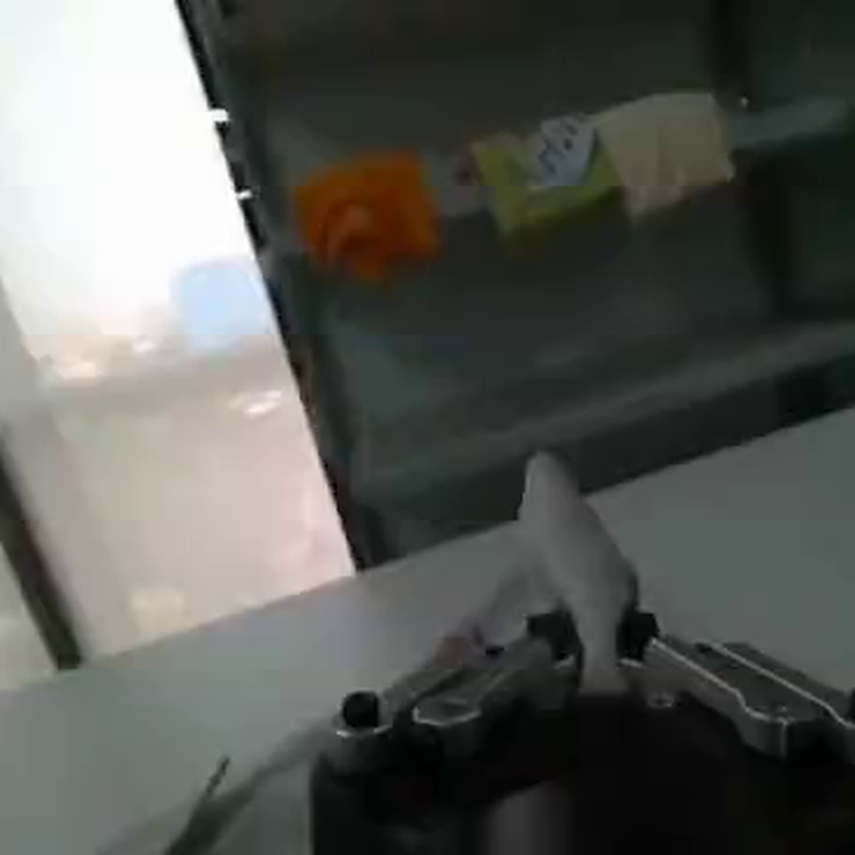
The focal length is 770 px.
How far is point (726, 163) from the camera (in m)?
1.166
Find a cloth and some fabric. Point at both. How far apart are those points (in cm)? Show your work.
Cloth: at (663, 135), depth ~ 113.5 cm
Fabric: at (533, 200), depth ~ 109.1 cm
Gap in the image plane ~ 22.2 cm
Depth gap = 113.5 - 109.1 = 4.4 cm
Straight-line distance = sqrt(gap in the image plane**2 + depth gap**2) = sqrt(22.2**2 + 4.4**2) = 22.6 cm
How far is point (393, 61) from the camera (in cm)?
139.0
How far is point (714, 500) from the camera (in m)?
0.561
